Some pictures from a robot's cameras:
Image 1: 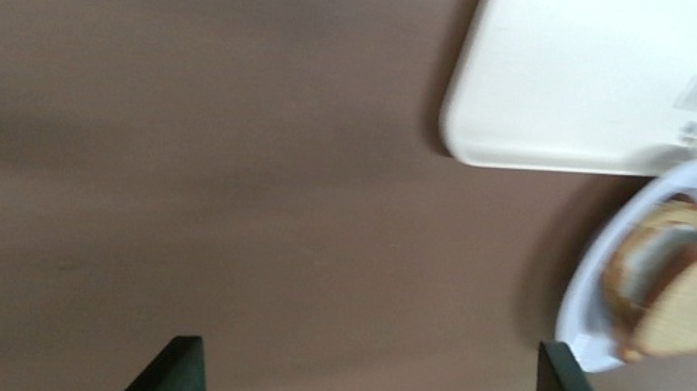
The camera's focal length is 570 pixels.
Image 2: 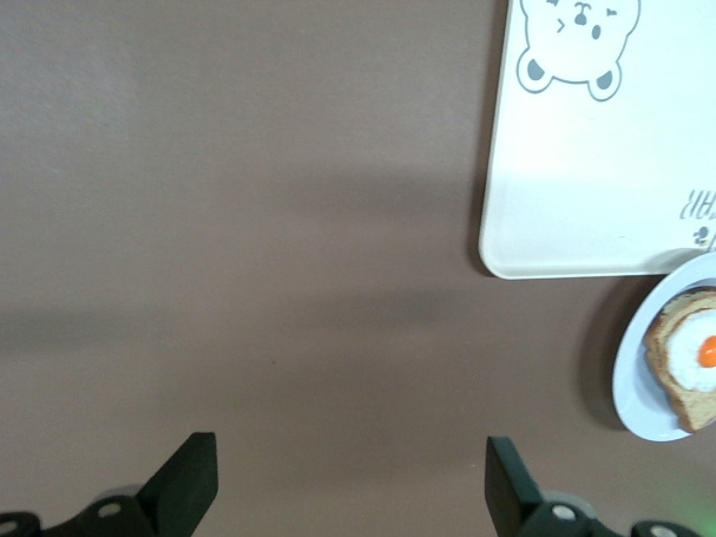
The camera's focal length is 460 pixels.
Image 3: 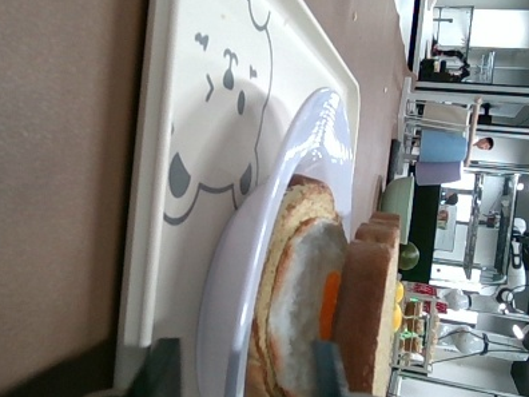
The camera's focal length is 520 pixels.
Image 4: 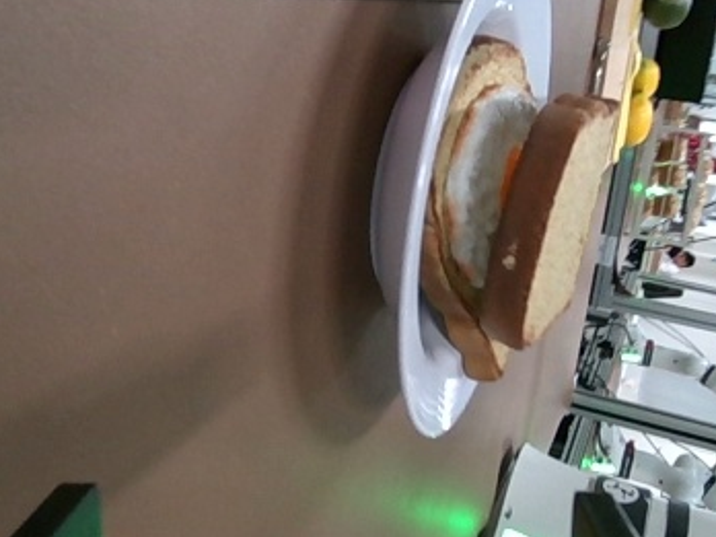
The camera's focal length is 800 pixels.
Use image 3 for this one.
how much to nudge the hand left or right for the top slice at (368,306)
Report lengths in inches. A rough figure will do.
right by 2

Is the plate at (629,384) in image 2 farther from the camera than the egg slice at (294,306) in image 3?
yes

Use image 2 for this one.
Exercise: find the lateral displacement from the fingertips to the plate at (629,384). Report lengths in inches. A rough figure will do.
right by 10

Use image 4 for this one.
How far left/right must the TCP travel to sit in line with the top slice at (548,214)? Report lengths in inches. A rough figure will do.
right by 3

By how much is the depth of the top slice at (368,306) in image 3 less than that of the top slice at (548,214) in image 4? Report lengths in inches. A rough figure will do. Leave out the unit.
4

